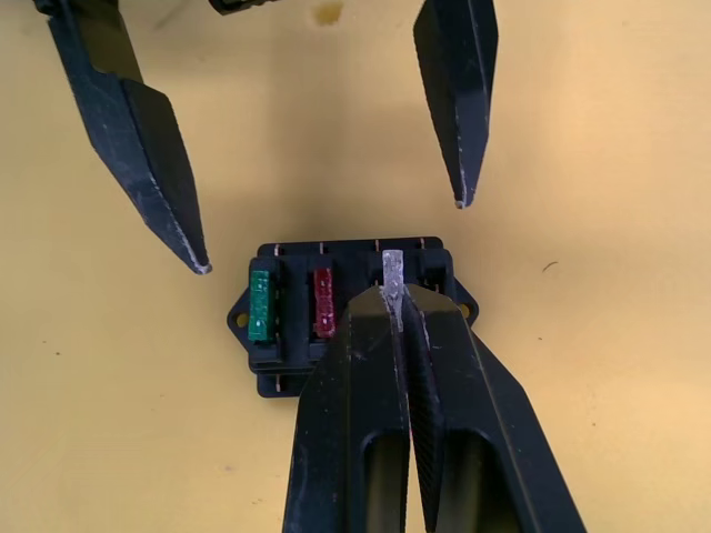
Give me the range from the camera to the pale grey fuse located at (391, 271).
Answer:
roughly 4.1 inches
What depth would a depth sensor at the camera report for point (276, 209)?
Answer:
roughly 6.3 inches
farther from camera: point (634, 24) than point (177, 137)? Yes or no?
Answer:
yes
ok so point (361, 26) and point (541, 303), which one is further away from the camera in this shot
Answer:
point (361, 26)
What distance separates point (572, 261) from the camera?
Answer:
roughly 6.2 inches
